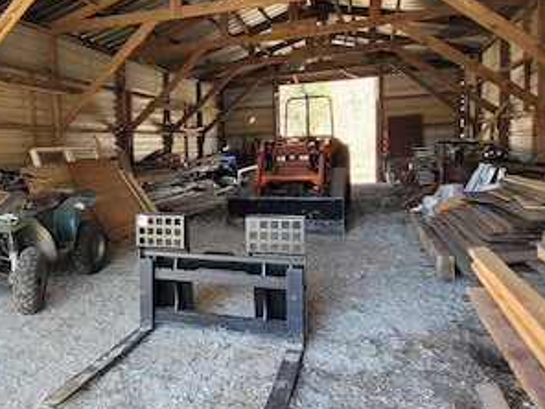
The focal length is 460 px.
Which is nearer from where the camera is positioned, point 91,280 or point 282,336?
point 282,336

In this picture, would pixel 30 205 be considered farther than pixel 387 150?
No

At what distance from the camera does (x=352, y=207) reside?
9.62 m

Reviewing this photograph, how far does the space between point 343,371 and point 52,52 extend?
708 centimetres

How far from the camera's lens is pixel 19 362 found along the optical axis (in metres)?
2.67

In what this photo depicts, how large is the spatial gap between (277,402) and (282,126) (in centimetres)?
1455

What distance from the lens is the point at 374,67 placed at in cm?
1545

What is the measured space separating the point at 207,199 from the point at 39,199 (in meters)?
5.71

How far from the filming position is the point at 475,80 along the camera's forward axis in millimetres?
13294

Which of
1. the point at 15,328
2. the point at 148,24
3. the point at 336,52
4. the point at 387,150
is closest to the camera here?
the point at 15,328

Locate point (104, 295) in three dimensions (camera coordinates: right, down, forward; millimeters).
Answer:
(-1568, 844, 4014)

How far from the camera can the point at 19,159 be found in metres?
6.59

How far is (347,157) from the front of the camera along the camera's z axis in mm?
8812

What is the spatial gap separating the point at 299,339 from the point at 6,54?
20.4ft

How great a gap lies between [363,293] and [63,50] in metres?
6.75

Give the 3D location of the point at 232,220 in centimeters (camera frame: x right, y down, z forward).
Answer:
(-73, 24, 756)

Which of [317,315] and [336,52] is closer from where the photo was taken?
[317,315]

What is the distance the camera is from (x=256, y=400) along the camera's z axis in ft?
8.25

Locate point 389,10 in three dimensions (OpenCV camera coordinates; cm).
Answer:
(250, -454, 1146)

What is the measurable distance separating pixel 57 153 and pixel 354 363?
593 centimetres

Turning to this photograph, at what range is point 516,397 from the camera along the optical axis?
2739 millimetres

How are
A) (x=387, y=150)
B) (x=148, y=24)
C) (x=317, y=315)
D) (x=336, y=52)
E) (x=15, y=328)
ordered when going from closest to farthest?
(x=15, y=328)
(x=317, y=315)
(x=148, y=24)
(x=336, y=52)
(x=387, y=150)

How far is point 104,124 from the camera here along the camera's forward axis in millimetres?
9209
